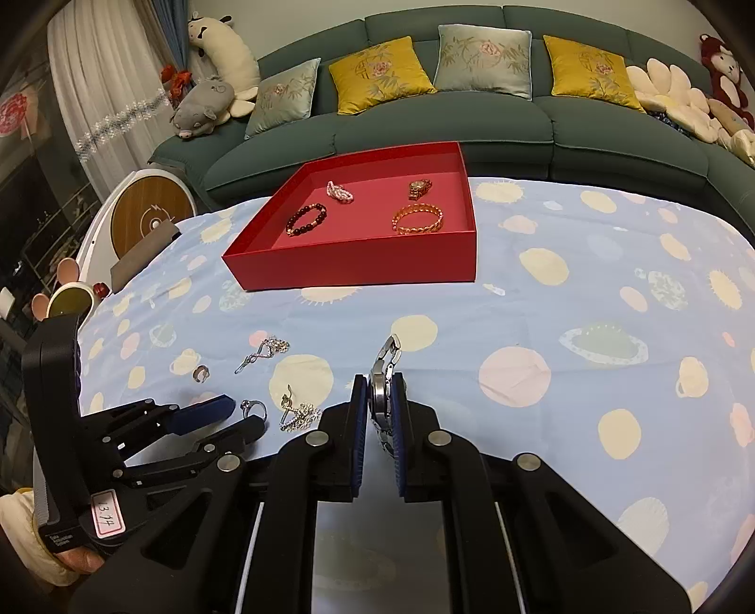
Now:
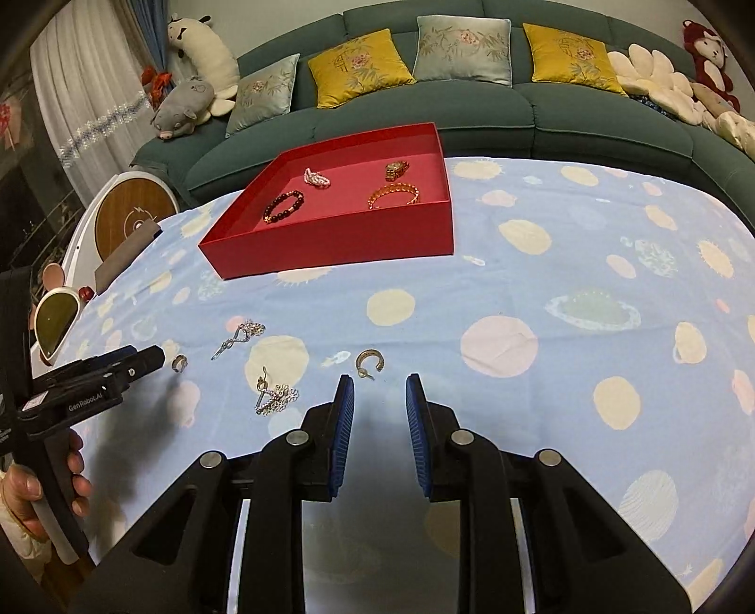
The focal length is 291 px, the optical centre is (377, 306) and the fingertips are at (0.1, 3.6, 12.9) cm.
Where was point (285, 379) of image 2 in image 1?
[310, 399]
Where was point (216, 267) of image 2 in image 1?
[239, 278]
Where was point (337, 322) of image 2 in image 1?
[361, 345]
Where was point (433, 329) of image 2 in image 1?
[454, 357]
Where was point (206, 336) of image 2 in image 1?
[229, 349]
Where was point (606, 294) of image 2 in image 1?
[618, 328]
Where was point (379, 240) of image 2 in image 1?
[403, 263]
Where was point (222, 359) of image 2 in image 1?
[245, 373]
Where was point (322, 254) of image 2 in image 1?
[347, 274]
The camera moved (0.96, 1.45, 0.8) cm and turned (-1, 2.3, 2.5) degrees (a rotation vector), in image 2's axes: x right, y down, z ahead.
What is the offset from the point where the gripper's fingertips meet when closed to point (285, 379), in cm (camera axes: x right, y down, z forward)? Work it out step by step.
In image 1: (310, 399)
Lens distortion: small
Without the rotation = (310, 399) rotated by (1, -2.3, -2.5) degrees = (302, 397)
Shift in y = 397 - 379 = 18 px
Pixels from centre = 397 - 306 = 91 px
Depth = (focal length · move down - pixels from centre · move ahead) / shift = (291 · 1.45 - 91 · 0.8) / 18 = (421.95 - 72.8) / 18 = 349.15 / 18 = 19.4 cm
Right of the camera ≈ -6.5 cm
Down from the camera ≈ 5.2 cm
Offset = (right, down, depth) - fingertips = (-6.5, 5.2, 19.4) - (0.1, 3.6, 12.9) = (-6.6, 1.6, 6.5) cm
Would the fingertips close on that exact spot? no
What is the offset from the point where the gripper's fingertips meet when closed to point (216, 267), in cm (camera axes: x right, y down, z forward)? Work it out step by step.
In image 1: (239, 278)
Lens distortion: too large to triangulate
Depth by eye ≈ 26.8 cm
Right of the camera ≈ -16.8 cm
Down from the camera ≈ -4.1 cm
Offset = (right, down, depth) - fingertips = (-16.8, -4.1, 26.8) - (0.1, 3.6, 12.9) = (-16.9, -7.7, 13.9) cm
Would the fingertips close on that exact spot? no
